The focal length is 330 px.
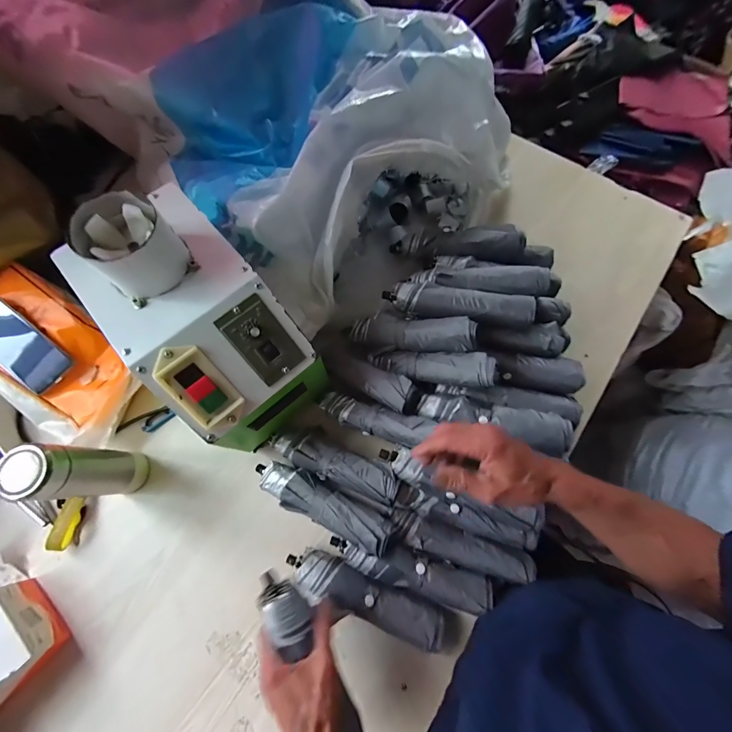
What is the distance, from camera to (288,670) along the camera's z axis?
1.142 feet

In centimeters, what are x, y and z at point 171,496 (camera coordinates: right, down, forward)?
(-31.7, 21.3, 53.6)

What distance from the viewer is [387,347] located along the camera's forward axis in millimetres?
532

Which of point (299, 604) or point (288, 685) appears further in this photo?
point (299, 604)

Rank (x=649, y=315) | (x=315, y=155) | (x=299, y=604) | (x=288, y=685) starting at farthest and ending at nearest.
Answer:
(x=649, y=315) > (x=315, y=155) > (x=299, y=604) > (x=288, y=685)

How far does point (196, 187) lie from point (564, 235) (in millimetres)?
774

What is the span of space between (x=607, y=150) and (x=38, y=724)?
1416 mm

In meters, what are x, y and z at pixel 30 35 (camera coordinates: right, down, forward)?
(-0.494, -0.486, 0.483)

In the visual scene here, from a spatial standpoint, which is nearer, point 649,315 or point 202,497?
point 202,497

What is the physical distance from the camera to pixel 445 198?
0.64 metres

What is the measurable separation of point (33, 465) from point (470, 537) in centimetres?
55.3

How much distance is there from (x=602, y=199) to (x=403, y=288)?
498mm

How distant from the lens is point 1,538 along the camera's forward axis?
19.49 inches

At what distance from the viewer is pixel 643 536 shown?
12.49 inches

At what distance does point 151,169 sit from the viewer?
0.63m

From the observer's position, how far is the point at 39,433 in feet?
1.82

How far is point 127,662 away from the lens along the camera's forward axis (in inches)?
18.74

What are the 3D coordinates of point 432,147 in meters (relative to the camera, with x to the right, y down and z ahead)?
(0.096, -0.314, 0.473)

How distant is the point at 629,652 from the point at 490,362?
30.3 centimetres

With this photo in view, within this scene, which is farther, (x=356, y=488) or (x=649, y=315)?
(x=649, y=315)

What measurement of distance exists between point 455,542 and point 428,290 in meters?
0.37

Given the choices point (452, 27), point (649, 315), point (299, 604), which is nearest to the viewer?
point (299, 604)

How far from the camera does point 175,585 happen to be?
499 mm
